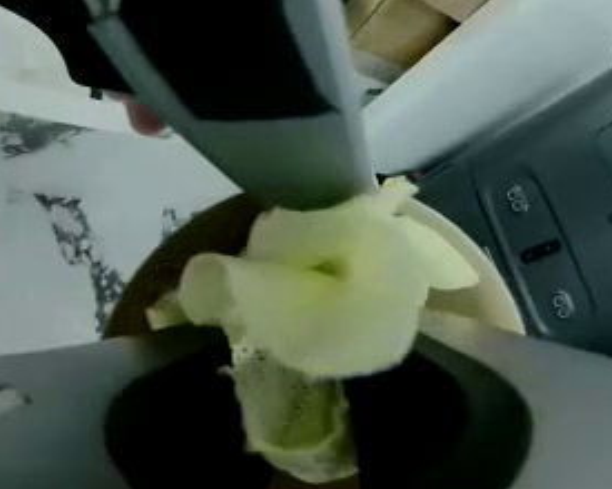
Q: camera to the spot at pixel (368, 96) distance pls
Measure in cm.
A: 117.3 cm
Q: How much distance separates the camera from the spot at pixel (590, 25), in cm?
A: 49.5 cm
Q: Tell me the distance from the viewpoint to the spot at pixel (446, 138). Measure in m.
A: 0.909 m
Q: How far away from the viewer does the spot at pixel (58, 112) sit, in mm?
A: 237 mm
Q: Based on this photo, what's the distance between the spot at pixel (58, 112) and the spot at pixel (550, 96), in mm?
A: 1092 mm
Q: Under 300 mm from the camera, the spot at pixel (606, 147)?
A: nope
